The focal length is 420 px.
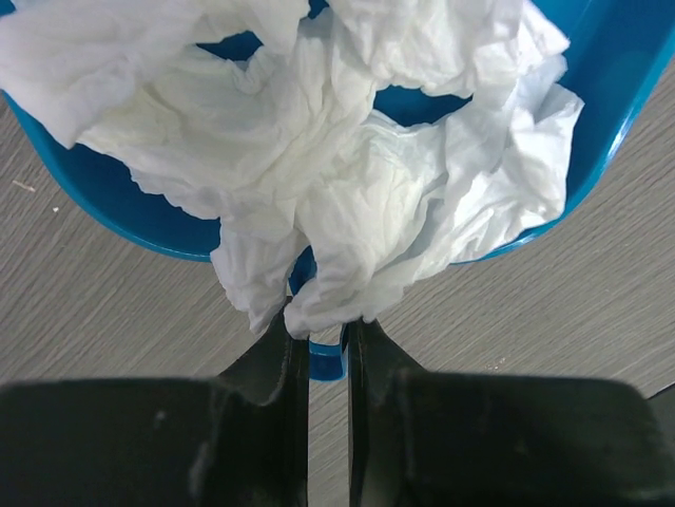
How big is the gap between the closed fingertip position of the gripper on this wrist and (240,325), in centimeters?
10.3

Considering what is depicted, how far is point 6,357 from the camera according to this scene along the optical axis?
24.8 cm

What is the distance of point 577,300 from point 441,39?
0.198m

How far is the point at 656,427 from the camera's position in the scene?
3.2 centimetres

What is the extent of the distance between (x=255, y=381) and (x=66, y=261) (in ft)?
0.649

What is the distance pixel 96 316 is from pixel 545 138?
0.243 metres

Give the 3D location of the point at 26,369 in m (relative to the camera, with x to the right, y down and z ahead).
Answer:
(-0.191, 0.070, 0.251)

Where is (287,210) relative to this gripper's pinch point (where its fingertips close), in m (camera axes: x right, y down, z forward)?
(-0.008, -0.028, -0.058)

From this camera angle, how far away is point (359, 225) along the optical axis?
3.46 inches

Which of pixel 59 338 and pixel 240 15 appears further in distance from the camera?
pixel 59 338

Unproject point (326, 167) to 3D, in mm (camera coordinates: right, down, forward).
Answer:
(-2, -18, 84)

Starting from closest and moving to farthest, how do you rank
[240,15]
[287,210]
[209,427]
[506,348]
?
1. [209,427]
2. [240,15]
3. [287,210]
4. [506,348]

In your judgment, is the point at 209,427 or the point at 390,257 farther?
the point at 390,257

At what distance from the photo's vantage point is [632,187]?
198 millimetres

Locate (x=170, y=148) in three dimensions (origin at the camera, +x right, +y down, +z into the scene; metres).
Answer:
(-0.035, -0.022, 0.085)

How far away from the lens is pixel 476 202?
8.5 cm

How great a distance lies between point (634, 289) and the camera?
0.220 m

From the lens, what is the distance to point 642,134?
0.616 feet

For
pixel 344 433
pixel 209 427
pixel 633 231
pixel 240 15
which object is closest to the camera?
pixel 209 427

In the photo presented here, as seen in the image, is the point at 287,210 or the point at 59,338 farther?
the point at 59,338

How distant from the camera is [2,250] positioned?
0.720 ft

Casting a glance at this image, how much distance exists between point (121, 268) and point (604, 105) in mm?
224

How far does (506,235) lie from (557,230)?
0.140 m

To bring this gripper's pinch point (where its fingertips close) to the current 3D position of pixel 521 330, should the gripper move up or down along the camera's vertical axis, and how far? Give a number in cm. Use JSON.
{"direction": "down", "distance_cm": 2.4}

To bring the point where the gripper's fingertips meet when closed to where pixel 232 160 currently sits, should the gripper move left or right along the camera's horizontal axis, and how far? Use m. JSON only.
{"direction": "left", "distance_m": 0.019}

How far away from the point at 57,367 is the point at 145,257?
0.101m

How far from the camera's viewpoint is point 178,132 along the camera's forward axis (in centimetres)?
8.5
